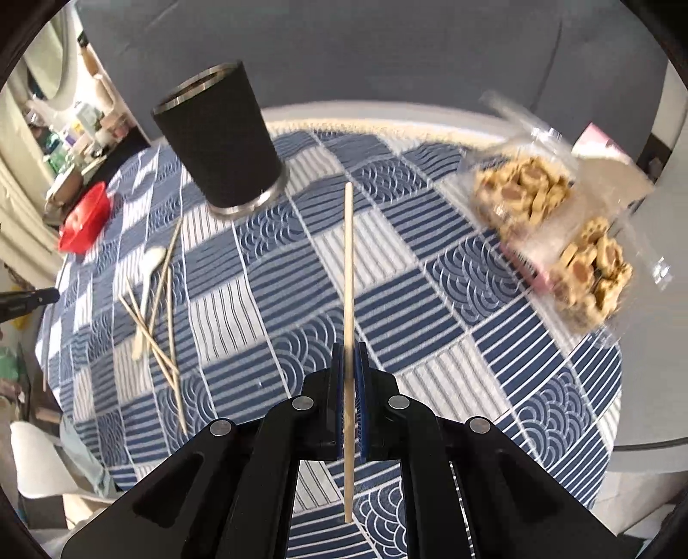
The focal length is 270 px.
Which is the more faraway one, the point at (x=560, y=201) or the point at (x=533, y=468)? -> The point at (x=560, y=201).
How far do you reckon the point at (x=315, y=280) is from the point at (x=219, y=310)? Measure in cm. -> About 10.1 cm.
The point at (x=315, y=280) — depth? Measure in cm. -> About 23.7 cm.
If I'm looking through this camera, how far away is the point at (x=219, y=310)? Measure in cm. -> About 23.8 cm.
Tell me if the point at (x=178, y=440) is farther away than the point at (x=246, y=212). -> No.
